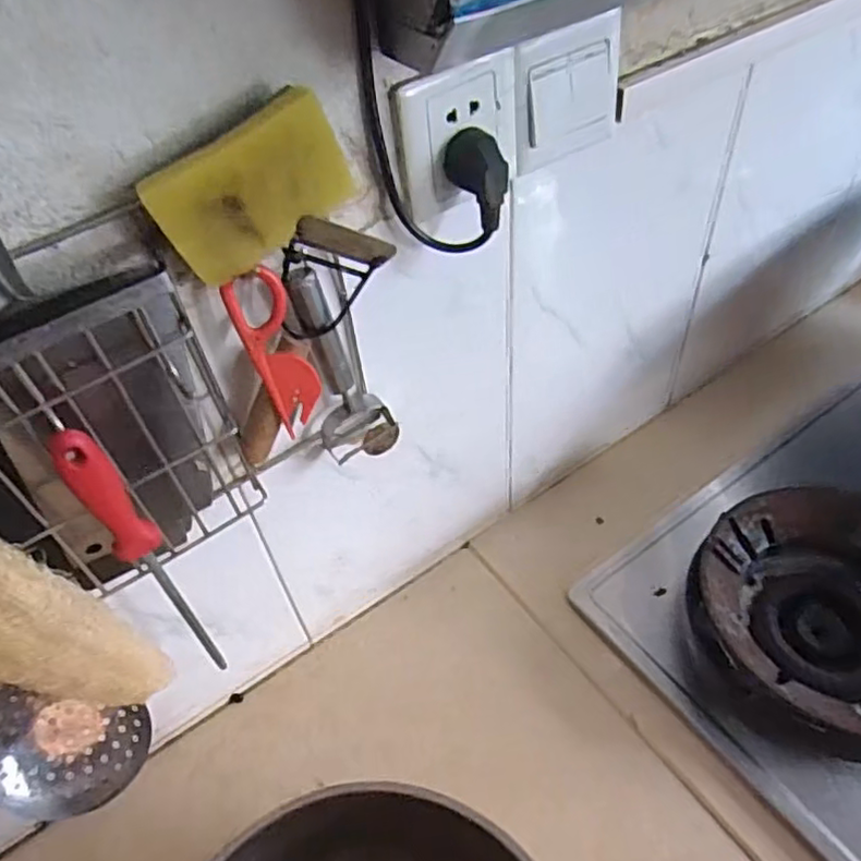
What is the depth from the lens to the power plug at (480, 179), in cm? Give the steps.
Edges: (445, 147), (499, 225)
Real span across the view ≈ 5.9 cm
Span in the image = √((499 − 445)² + (225 − 147)²) = 95 px
Focal length ≈ 700 px
Depth = focal length × real span / span in the image = 700 × 5.9 / 95 = 43.5 cm
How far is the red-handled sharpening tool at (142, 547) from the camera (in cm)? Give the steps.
Edges: (57, 429), (226, 668)
Real span across the view ≈ 17.6 cm
Span in the image = √((226 − 57)² + (668 − 429)²) = 293 px
Depth = focal length × real span / span in the image = 700 × 17.6 / 293 = 42.0 cm
